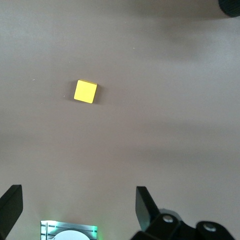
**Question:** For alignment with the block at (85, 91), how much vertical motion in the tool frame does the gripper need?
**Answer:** 9.5 cm up

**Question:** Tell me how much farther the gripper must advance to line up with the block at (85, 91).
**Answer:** 34.5 cm

